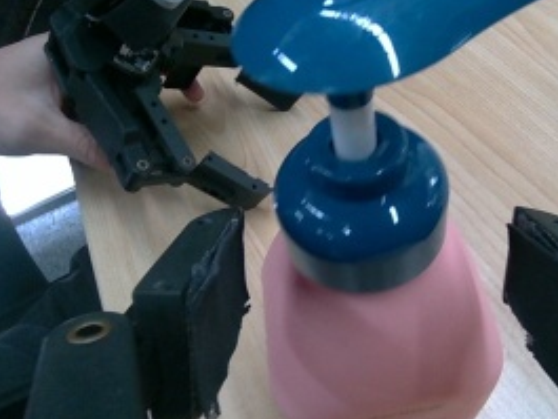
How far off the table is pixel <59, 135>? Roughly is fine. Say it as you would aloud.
Five centimetres
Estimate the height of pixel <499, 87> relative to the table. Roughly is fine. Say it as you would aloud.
Zero centimetres
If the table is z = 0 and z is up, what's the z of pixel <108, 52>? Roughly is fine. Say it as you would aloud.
Nine centimetres
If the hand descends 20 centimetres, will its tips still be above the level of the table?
No
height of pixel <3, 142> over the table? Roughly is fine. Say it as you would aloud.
Six centimetres
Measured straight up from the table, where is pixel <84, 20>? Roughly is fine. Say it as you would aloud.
Ten centimetres
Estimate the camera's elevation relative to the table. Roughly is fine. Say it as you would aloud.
Twenty centimetres
